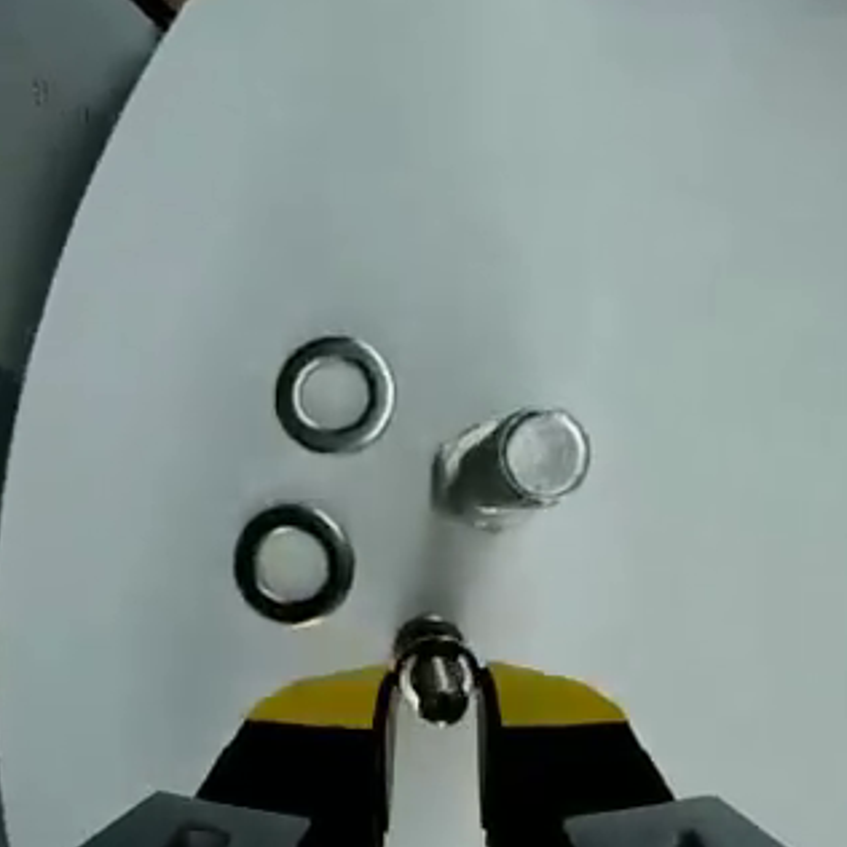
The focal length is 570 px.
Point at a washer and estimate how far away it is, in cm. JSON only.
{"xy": [309, 432], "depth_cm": 16.7}
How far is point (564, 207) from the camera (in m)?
0.186
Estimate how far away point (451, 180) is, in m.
0.186
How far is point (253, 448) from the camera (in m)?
0.166
